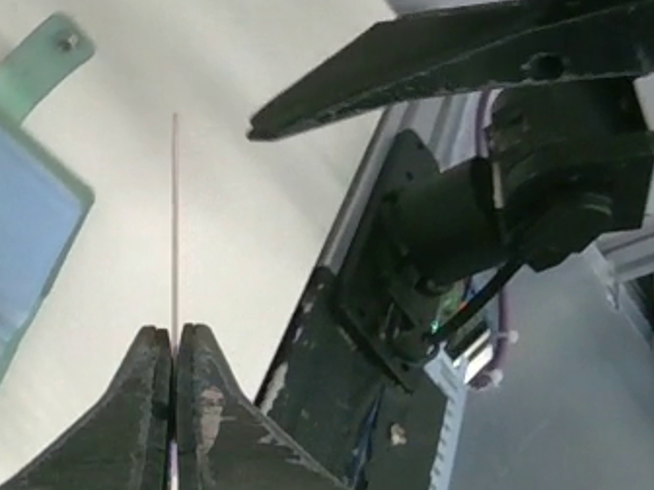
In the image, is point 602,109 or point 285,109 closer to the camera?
point 285,109

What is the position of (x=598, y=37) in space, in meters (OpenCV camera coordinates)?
(0.068, -0.053, 0.227)

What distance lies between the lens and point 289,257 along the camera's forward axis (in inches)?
16.89

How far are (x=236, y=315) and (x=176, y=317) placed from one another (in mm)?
39

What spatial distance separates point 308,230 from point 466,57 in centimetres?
23.2

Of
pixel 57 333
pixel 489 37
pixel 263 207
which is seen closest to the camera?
pixel 489 37

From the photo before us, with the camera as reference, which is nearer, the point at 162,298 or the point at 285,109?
the point at 285,109

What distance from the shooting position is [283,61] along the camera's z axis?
50.2 centimetres

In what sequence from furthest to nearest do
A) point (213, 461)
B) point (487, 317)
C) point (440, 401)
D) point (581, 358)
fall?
1. point (581, 358)
2. point (487, 317)
3. point (440, 401)
4. point (213, 461)

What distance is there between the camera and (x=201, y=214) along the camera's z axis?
0.385m

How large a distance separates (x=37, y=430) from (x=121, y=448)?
204mm

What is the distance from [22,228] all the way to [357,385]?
202 millimetres

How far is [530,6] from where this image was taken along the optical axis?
235 mm

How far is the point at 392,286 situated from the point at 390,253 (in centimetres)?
2.2

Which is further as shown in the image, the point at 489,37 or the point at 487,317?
the point at 487,317

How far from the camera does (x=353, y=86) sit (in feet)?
0.768

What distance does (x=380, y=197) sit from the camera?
511mm

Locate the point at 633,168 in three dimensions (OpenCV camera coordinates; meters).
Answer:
(0.140, -0.036, 0.420)

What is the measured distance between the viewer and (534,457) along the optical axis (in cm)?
55.7

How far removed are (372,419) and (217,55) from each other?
0.674 ft

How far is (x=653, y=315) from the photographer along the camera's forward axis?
2.880 ft

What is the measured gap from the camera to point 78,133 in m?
0.341

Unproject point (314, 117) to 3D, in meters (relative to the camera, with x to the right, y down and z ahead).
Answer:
(-0.004, -0.035, 0.234)
